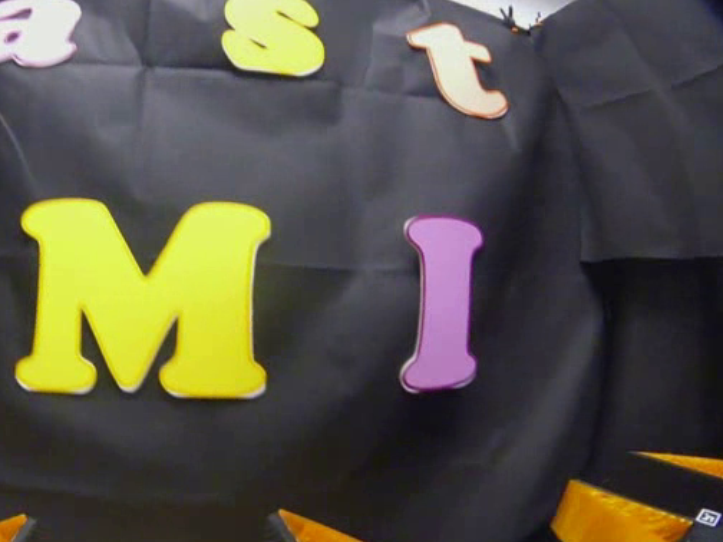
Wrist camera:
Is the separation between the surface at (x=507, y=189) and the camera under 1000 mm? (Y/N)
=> Y
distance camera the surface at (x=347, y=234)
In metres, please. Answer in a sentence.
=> The camera is separated from the surface at (x=347, y=234) by 0.646 m.
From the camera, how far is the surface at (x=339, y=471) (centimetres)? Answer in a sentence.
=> Along the camera's viewing axis, the surface at (x=339, y=471) is 58.7 cm out.
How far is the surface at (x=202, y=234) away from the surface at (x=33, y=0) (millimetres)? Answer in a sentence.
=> The segment joining the surface at (x=202, y=234) and the surface at (x=33, y=0) has a length of 603 mm.
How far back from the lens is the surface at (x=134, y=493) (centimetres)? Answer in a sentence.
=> Measured from the camera, the surface at (x=134, y=493) is 46.4 cm away.
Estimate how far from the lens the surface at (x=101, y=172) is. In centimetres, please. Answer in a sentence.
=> From the lens, the surface at (x=101, y=172) is about 51.8 cm away.
